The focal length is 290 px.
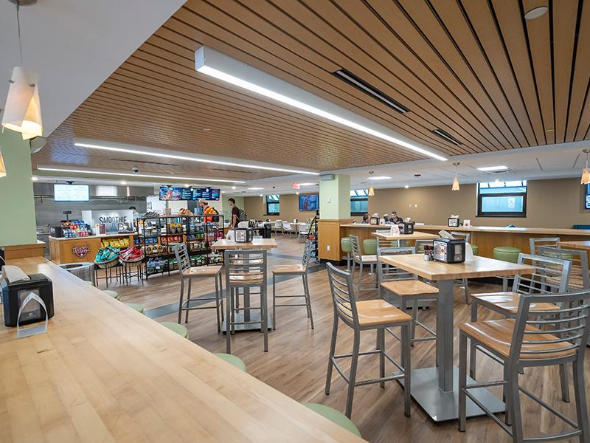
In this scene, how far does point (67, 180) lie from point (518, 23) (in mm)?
10335

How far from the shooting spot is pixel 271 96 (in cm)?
235

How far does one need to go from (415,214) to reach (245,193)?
8.73 meters

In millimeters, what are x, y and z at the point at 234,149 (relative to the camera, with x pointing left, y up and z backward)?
(1061, 1253, -4999)

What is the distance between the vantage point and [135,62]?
202 cm

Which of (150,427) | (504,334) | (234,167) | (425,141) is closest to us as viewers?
(150,427)

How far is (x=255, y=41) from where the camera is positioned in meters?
1.80

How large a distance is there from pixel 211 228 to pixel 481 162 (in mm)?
6484

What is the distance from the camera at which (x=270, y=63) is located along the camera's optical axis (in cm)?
207

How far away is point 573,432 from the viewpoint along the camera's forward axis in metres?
1.53

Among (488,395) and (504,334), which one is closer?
(504,334)

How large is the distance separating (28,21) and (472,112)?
3724 millimetres

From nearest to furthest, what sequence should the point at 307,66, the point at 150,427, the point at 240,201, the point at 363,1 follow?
the point at 150,427 → the point at 363,1 → the point at 307,66 → the point at 240,201

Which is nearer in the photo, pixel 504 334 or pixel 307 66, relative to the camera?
pixel 504 334

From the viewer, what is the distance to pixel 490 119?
3.40 m

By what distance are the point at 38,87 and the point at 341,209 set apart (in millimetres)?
6336

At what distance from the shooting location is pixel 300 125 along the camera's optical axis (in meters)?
3.59

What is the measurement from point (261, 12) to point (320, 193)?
6511 mm

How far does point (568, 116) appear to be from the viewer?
3.36m

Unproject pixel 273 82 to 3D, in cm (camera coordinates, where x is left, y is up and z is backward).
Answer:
(17, 110, -226)

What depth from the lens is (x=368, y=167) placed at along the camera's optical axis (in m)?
7.07

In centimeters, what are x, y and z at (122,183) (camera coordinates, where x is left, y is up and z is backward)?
(579, 127, -961)

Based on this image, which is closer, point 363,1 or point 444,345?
point 363,1
